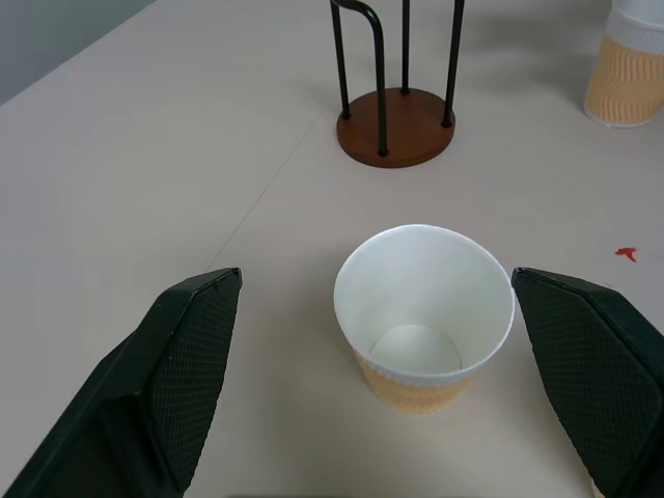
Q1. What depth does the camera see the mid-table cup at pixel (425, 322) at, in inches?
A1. Approx. 9.4 inches.

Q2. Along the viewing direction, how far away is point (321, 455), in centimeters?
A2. Approx. 21.6 centimeters.

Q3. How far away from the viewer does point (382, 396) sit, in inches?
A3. Approx. 8.6 inches.

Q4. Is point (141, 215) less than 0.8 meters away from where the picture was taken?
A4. Yes.

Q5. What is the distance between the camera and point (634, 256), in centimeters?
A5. Approx. 25.8 centimeters.

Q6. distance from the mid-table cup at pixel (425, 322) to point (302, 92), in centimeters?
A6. Approx. 29.0 centimeters.

